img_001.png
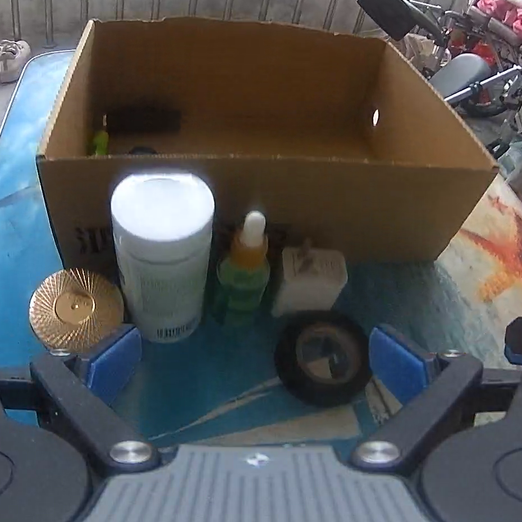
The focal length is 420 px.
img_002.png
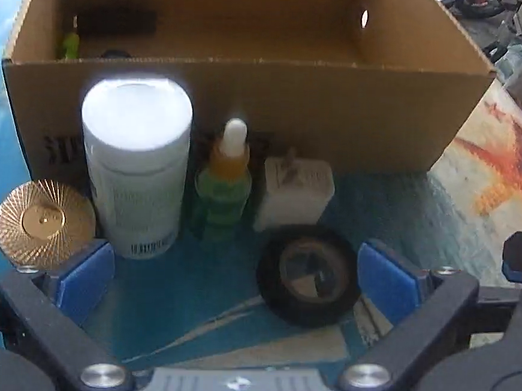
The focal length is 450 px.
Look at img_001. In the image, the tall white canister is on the left.
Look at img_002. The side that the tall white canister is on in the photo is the left.
